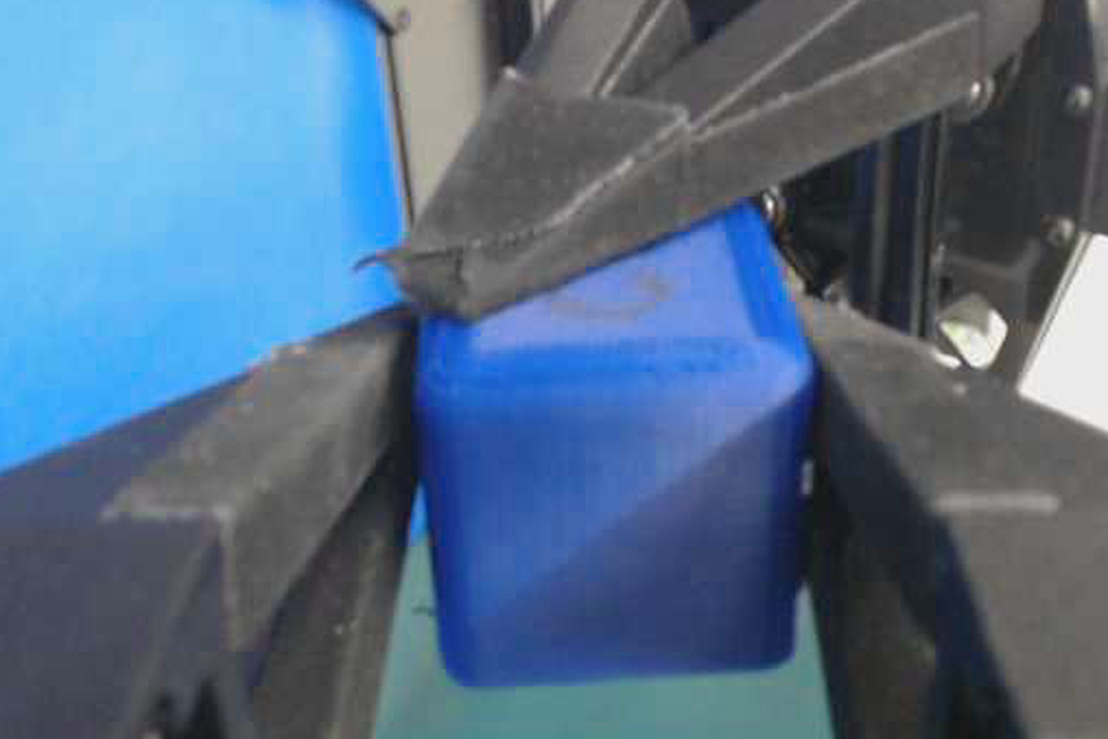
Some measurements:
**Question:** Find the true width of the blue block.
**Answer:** 3.5 centimetres

